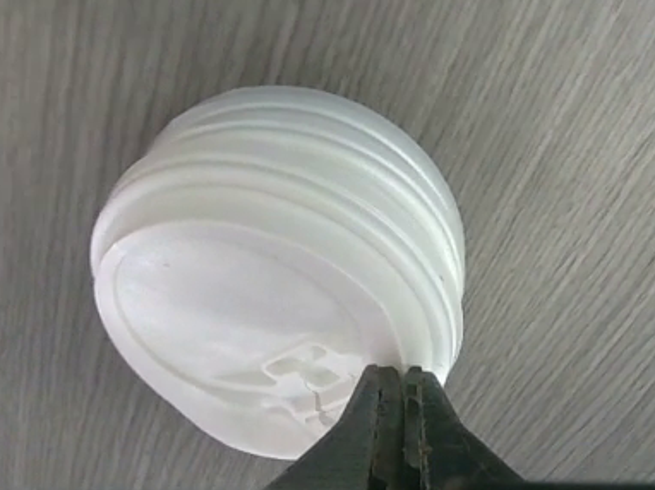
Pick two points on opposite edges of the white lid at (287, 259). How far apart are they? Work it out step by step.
Real size ≈ 8.7 cm
Endpoints: (118, 348), (440, 180)
Size in the image = √((440 − 118)² + (348 − 180)²) = 363 px
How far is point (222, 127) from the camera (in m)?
0.15
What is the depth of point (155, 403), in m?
0.23
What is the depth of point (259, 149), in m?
0.14
